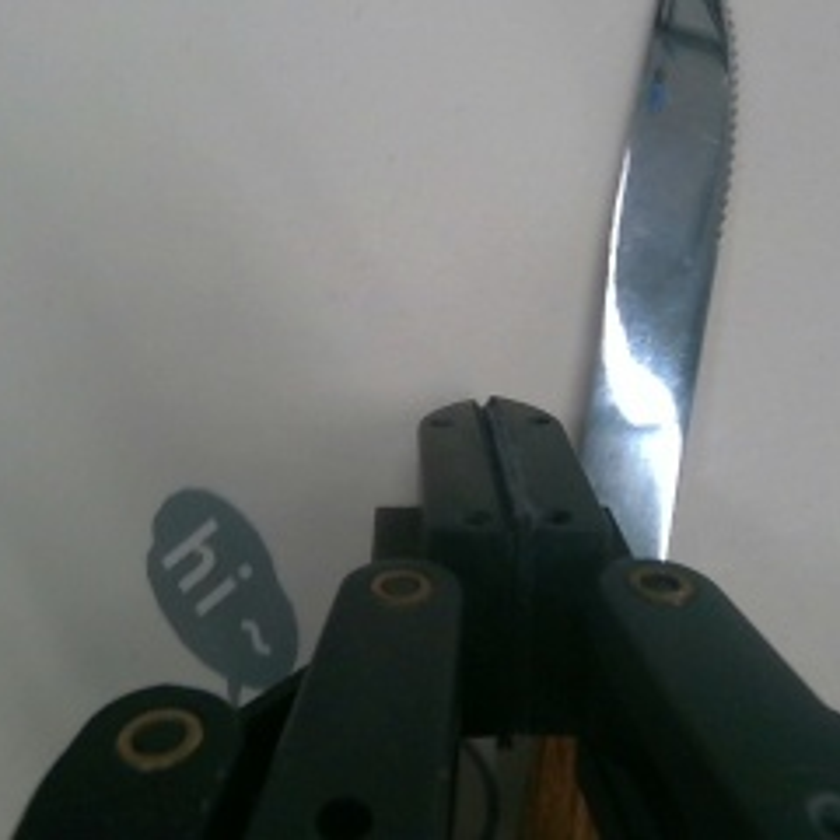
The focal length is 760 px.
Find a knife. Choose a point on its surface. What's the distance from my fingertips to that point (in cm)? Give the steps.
Where the fingertips would meet: at (472, 463), depth ≈ 11.2 cm
Knife: at (677, 148), depth ≈ 11.6 cm
Forward = object depth - fingertip depth = 11.6 - 11.2 = 0.4 cm
Right of the fingertips ≈ 3.2 cm
Down from the fingertips ≈ -4.8 cm
Straight-line distance = √(forward² + right² + down²) = √(0.4² + 3.2² + (-4.8)²) = 5.8 cm
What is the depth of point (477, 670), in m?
0.08
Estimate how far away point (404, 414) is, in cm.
11.5
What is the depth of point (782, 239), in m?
0.11
